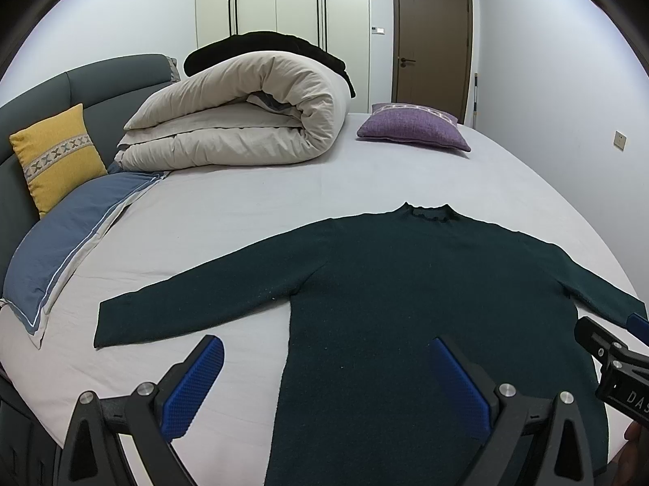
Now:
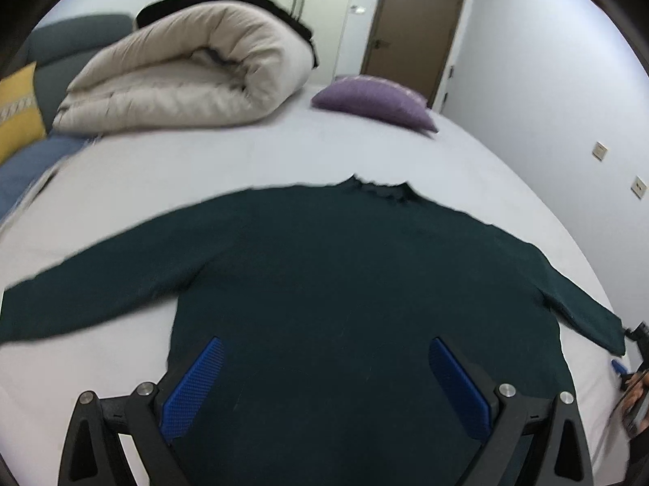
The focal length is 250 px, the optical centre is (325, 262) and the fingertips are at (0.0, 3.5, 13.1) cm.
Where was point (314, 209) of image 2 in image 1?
[380, 232]
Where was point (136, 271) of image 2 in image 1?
[251, 284]
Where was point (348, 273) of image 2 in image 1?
[411, 277]
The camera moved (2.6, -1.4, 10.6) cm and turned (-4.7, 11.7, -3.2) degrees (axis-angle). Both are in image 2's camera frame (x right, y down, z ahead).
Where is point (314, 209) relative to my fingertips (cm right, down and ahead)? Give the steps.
Match in image 1: (380, 232)
Lens distortion: too large to triangulate
Depth by eye ≈ 31.6 cm
Right of the camera = (x − centre x) × depth / focal length = (314 − 325) × 31.6 / 250 = -1.4 cm
Down from the camera = (y − centre y) × depth / focal length = (209 − 262) × 31.6 / 250 = -6.7 cm
Offset = (right, down, depth) − fingertips = (-1.4, -6.7, 31.6) − (0.0, 3.5, 13.1) = (-1.4, -10.2, 18.5) cm
If I closed now, would that point be between the fingertips? no
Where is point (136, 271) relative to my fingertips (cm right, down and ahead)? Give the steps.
Match in image 1: (251, 284)
Lens distortion: too large to triangulate
Depth by eye ≈ 20.8 cm
Right of the camera ≈ -19.8 cm
Down from the camera ≈ 0.9 cm
Offset = (right, down, depth) − fingertips = (-19.8, 0.9, 20.8) − (0.0, 3.5, 13.1) = (-19.8, -2.6, 7.7) cm
If I closed now, would that point be between the fingertips? no
